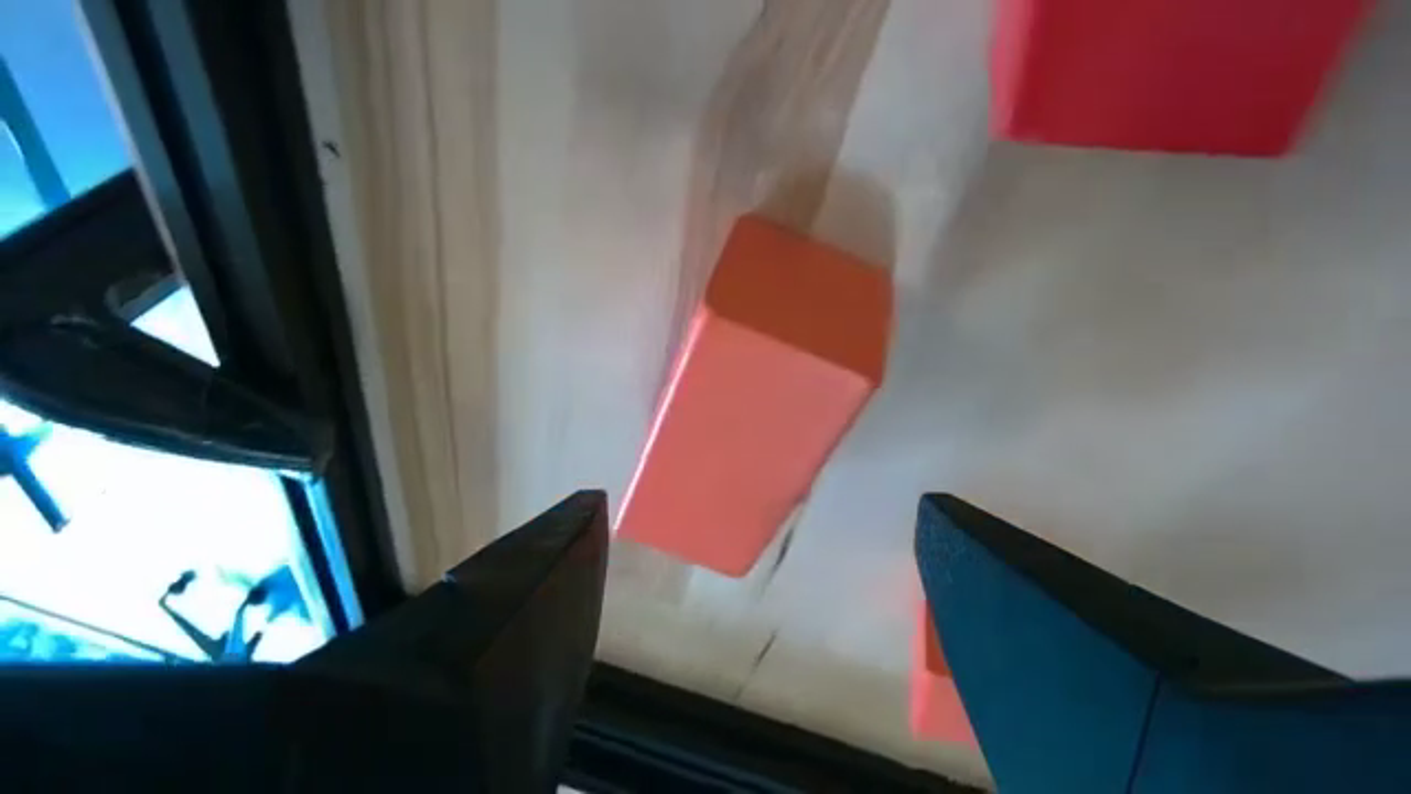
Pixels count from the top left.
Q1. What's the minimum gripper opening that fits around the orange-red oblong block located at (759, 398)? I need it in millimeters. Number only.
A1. 27

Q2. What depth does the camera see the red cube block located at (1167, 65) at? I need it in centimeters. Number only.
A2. 6.9

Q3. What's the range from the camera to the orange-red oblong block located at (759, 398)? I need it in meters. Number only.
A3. 0.107

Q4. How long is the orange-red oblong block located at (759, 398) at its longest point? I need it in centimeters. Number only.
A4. 6.5

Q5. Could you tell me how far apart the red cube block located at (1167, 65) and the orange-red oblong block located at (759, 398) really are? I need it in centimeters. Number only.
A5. 6.3

